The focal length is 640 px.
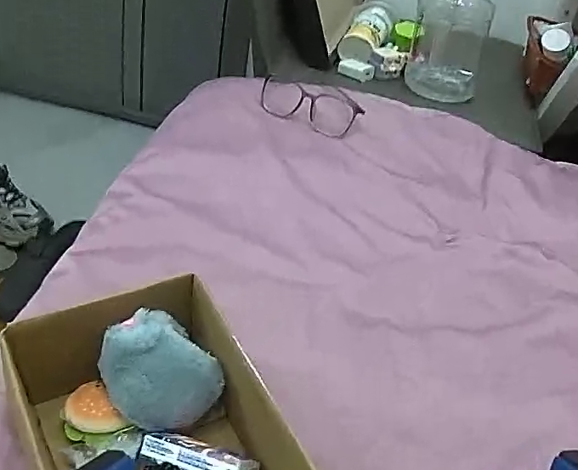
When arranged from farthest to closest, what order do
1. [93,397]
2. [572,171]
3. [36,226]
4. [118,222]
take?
[36,226] → [572,171] → [118,222] → [93,397]

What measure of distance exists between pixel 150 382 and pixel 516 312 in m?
0.370

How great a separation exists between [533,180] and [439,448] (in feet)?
1.384

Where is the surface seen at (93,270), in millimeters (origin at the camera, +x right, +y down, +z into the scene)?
(-185, 31, 581)

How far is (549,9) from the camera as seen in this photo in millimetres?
1161

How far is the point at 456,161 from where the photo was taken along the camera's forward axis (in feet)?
2.544

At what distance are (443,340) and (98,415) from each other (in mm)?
312

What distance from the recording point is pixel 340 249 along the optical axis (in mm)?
642

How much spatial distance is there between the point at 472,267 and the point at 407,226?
0.084m

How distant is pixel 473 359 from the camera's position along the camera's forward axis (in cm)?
54.7

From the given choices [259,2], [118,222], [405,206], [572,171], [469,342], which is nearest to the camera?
[469,342]

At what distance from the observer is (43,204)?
136.2 cm

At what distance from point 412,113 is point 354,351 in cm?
41.3

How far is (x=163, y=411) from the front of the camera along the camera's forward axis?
1.378 ft

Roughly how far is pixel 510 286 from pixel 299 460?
0.343 metres

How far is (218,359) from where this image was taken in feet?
1.511

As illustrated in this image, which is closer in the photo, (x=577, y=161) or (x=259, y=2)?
(x=259, y=2)

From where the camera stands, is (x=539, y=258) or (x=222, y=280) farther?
(x=539, y=258)

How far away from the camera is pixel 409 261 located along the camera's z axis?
0.640 metres

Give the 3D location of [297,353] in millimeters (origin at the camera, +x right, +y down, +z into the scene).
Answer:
(6, 102, 539)

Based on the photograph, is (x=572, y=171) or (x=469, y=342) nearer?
(x=469, y=342)

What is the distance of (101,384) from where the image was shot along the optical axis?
0.452 m

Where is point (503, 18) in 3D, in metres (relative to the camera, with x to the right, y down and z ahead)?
(0.432, -0.459, 1.208)
